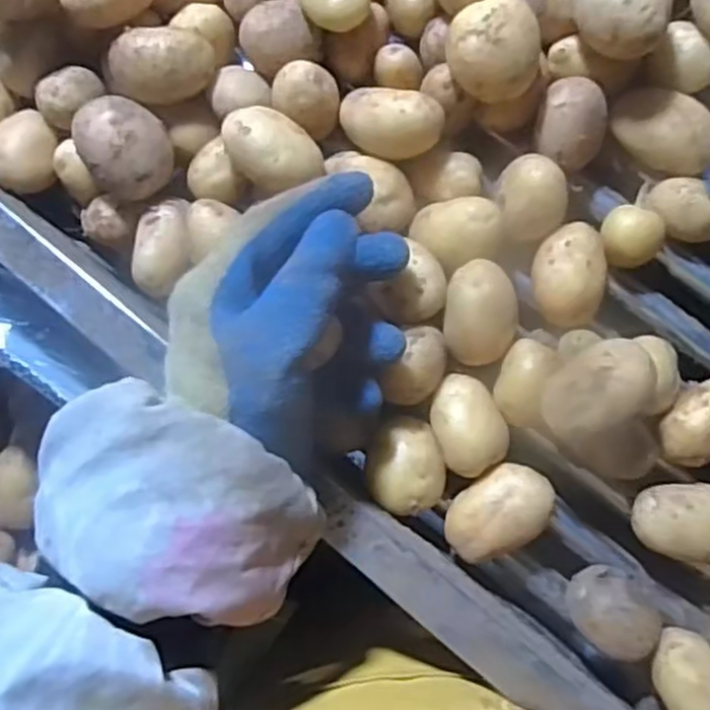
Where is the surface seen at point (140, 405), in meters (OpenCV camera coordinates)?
(-0.084, 0.020, 0.291)

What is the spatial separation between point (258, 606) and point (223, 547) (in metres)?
0.04

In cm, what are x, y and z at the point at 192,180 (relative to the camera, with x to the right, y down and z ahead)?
(-8.9, -9.6, 40.6)

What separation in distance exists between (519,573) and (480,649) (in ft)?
0.21

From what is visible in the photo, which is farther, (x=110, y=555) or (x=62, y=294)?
(x=62, y=294)

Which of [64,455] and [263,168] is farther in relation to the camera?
[263,168]

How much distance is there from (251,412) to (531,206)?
0.19 meters

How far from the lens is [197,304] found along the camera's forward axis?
313mm

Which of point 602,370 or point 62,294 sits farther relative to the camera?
point 62,294

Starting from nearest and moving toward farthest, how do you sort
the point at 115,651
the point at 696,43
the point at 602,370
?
1. the point at 115,651
2. the point at 602,370
3. the point at 696,43

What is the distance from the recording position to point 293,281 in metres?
0.31

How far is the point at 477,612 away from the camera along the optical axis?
354mm

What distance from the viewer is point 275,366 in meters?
0.29

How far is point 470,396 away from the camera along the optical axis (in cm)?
38.1

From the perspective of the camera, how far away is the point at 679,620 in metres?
0.39

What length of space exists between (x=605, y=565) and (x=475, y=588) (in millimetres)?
70

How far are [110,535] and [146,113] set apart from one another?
0.23 meters

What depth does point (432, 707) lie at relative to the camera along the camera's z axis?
13.14 inches

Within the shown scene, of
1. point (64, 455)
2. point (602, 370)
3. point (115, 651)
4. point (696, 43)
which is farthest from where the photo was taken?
point (696, 43)

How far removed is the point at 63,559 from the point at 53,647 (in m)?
0.03

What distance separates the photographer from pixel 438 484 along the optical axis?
0.38 meters

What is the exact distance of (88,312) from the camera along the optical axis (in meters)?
0.39

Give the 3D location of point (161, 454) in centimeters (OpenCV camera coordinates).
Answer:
(-7.5, 3.9, 28.8)
